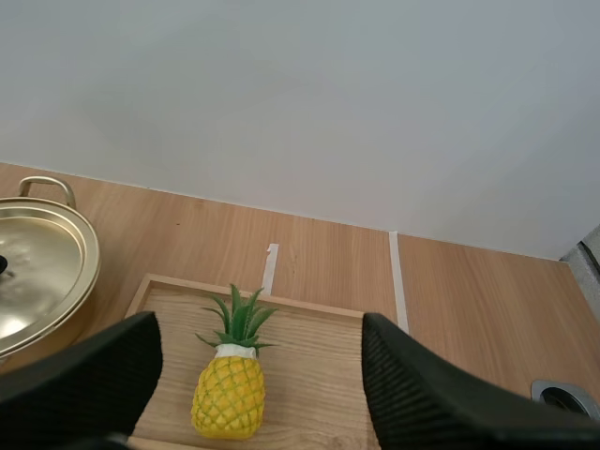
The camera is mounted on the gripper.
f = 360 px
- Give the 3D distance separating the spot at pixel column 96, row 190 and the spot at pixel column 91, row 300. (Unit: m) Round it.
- 0.19 m
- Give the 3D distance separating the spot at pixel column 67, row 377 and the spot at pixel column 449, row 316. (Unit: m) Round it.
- 0.44 m
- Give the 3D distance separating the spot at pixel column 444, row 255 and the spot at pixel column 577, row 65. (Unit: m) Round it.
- 0.26 m
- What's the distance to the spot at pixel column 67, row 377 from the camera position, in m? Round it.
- 0.07 m
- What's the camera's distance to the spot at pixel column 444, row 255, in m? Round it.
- 0.51 m
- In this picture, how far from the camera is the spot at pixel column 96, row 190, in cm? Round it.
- 49 cm
